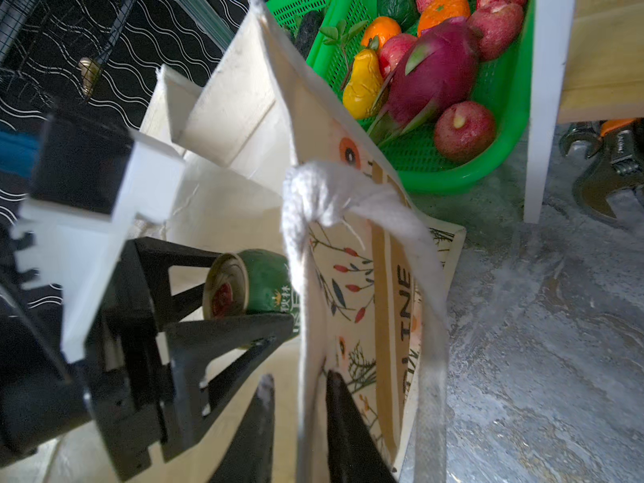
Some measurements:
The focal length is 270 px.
### the camera and the dragon fruit at (429,79) less than 80 cm apart? True or false?
true

### what is distance of the point at (75,426) to the camera
11.7 cm

### Given the point at (161,85) and the point at (587,300), return the one farther from the camera.
the point at (587,300)

### How far away does the point at (462,71) sit from the point where this was shot?
30.7 cm

